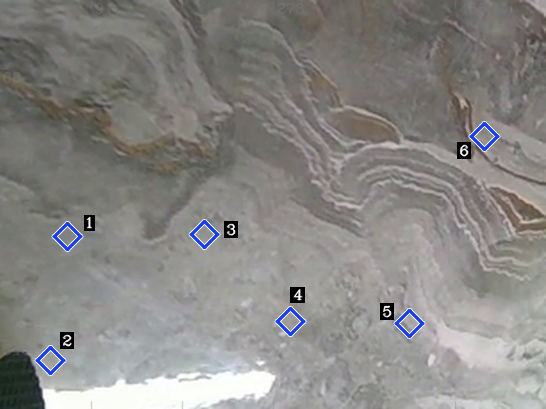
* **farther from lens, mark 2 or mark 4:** mark 4
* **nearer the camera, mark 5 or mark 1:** mark 1
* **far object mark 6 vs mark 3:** mark 6
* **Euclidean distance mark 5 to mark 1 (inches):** 2.9
